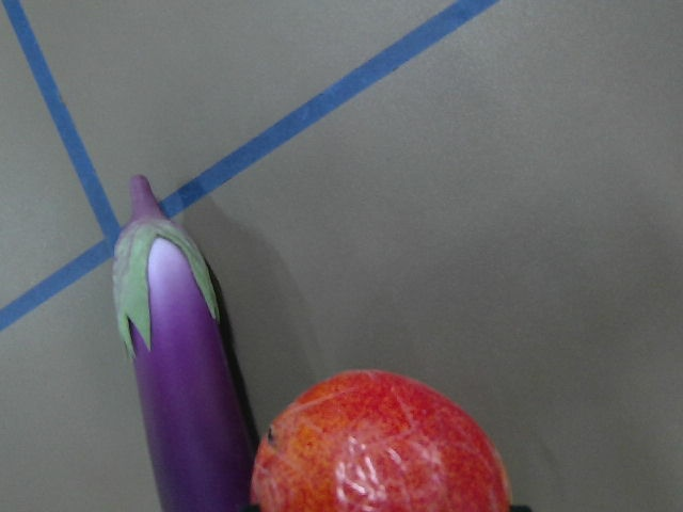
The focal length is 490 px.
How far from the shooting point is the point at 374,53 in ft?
0.680

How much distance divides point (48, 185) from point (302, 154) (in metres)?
0.138

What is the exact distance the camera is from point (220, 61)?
228 millimetres

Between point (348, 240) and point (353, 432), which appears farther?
point (348, 240)

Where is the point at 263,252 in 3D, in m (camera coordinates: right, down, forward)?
(-0.034, -0.001, 0.216)

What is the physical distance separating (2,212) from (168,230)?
0.399 ft

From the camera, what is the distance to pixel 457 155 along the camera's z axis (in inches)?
7.69

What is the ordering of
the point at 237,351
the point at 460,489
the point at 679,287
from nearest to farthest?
the point at 460,489 < the point at 679,287 < the point at 237,351

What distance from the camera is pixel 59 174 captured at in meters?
0.250

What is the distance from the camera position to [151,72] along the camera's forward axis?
23.8 cm

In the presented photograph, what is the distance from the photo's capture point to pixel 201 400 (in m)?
0.186

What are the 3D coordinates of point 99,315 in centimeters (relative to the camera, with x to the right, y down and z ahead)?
(-11.7, 2.9, 23.8)

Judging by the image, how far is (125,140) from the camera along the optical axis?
23.9 cm

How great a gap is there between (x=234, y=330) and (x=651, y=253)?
16.7cm

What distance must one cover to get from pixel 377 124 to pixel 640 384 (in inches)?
5.47

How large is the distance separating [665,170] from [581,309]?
0.058 meters

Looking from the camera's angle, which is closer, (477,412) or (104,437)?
(477,412)

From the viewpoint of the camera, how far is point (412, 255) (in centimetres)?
19.8

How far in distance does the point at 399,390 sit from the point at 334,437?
0.080 ft

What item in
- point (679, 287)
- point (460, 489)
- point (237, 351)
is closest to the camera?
point (460, 489)

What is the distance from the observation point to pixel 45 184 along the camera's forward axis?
25.1 centimetres

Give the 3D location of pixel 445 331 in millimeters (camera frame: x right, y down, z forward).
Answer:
(41, 30, 193)

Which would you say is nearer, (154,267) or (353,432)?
(353,432)
